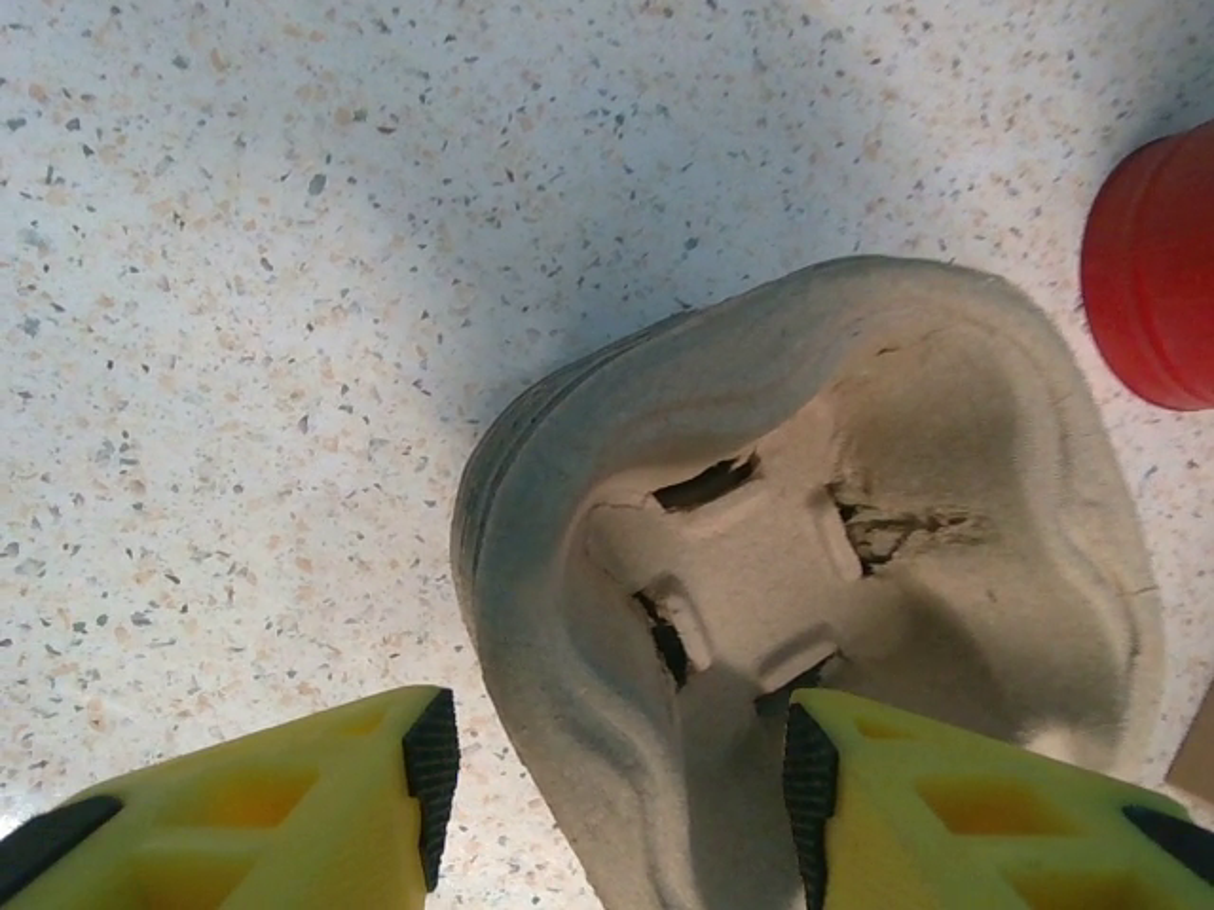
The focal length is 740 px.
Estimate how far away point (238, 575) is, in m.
0.174
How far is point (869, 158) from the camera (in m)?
0.213
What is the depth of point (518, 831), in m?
0.195
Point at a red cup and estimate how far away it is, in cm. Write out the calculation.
Position in the image: (1148, 237)
Endpoints: (1147, 146), (1147, 399)
Size in the image = 399 - 146 = 253 px
Real size ≈ 7.9 cm
Distance = focal length · real size / size in the image = 740 · 7.9 / 253 = 23.1 cm
